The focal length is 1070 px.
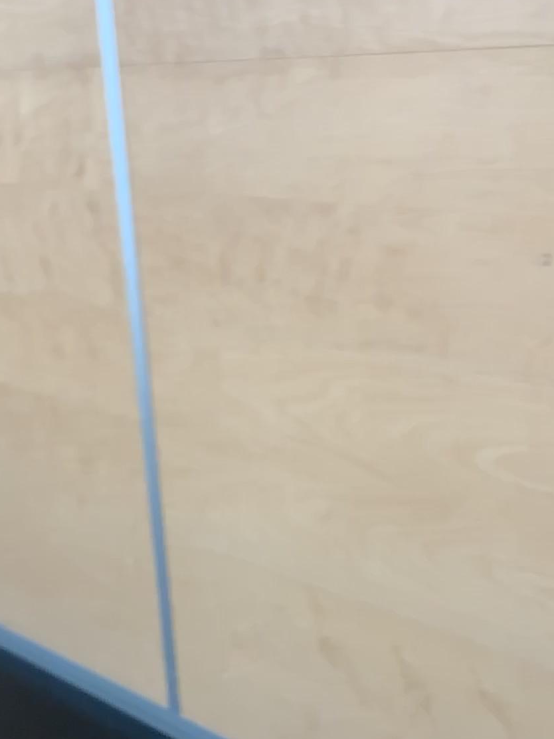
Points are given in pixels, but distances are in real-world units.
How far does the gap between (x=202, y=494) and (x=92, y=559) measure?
0.47m

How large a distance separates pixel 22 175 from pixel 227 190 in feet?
1.96

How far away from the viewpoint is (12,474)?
2660 millimetres

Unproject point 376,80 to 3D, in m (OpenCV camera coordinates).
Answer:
(0.16, -0.45, 1.70)

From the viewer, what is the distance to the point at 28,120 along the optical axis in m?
2.27

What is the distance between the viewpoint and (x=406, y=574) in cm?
190

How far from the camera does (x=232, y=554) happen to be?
2198 mm

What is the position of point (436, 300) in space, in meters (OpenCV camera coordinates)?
(0.26, -0.11, 1.72)

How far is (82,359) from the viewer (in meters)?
2.37

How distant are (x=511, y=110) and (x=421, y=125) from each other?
15cm

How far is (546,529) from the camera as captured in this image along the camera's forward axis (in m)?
1.69

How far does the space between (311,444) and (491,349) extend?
44cm

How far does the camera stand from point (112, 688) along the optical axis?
8.59 feet

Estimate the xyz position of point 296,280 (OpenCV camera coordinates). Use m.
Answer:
(0.04, -0.16, 1.90)

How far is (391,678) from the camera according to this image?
6.51 feet

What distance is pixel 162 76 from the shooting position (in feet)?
6.53
